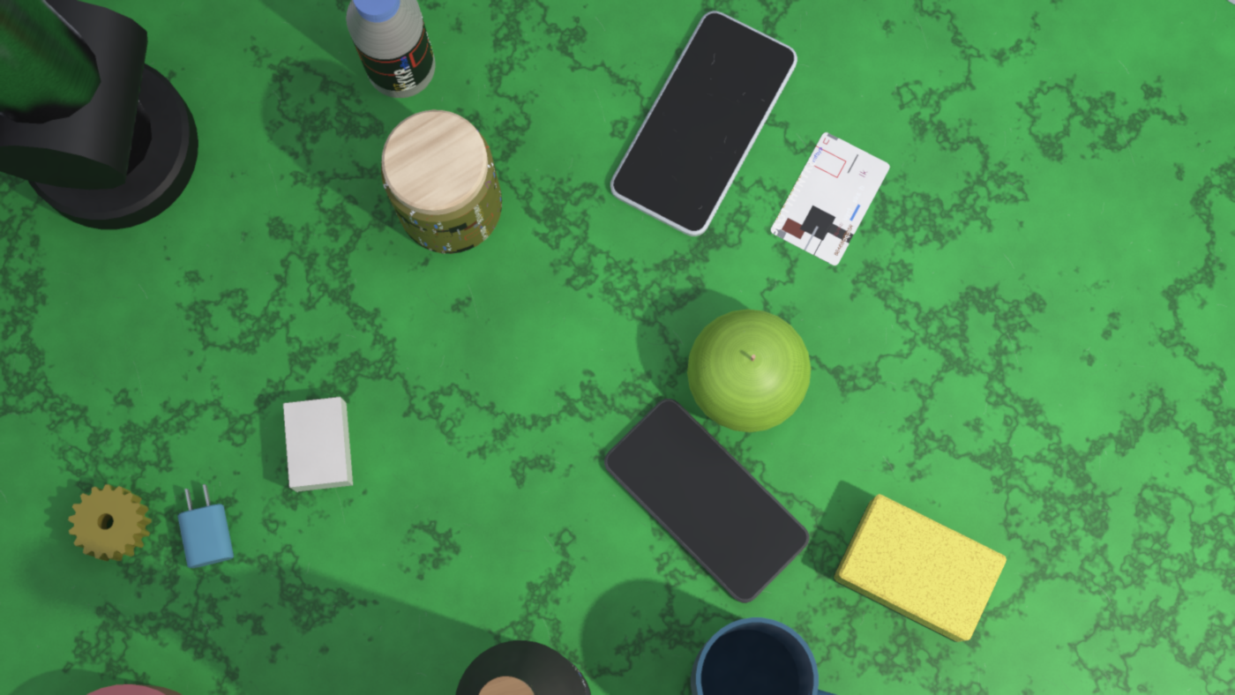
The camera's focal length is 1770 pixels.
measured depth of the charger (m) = 1.21
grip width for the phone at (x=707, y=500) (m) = 0.07
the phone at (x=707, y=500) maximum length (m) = 0.14
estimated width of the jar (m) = 0.07
